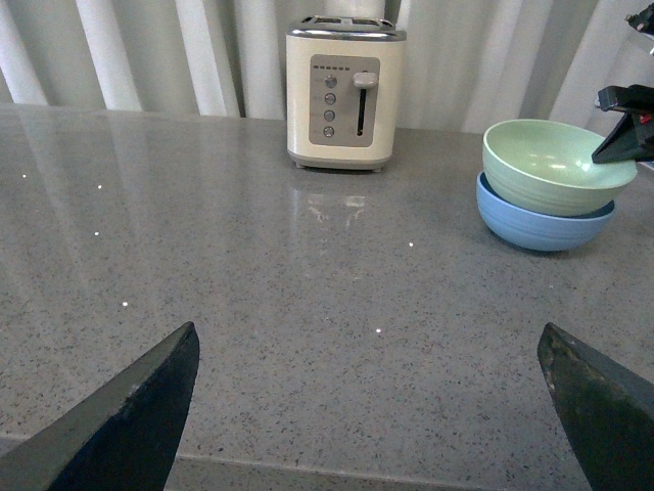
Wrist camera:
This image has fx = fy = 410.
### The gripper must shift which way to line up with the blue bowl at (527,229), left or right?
Right.

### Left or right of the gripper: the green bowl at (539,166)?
Right.

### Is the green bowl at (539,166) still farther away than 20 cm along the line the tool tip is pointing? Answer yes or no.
Yes.

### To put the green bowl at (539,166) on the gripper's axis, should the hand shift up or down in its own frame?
Down.

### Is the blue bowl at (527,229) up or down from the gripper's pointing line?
Down.

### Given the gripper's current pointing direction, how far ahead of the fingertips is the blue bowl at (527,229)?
~26.6 cm.

